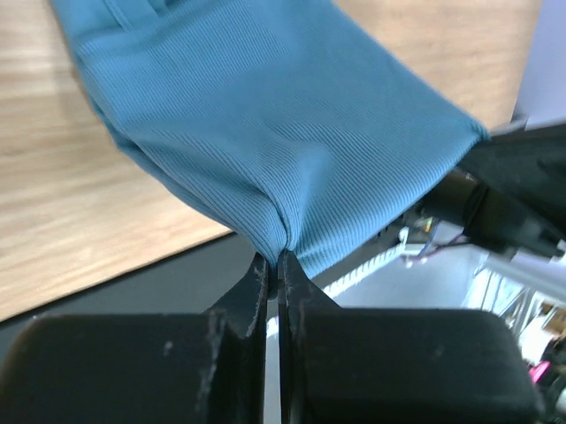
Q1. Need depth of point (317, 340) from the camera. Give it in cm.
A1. 3.3 cm

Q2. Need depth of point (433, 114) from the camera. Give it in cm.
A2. 17.7 cm

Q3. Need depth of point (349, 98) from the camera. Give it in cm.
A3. 18.1 cm

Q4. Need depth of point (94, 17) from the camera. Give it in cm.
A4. 16.9 cm

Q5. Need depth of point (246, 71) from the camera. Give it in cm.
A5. 18.8 cm

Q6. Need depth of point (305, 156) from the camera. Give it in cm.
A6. 15.7 cm

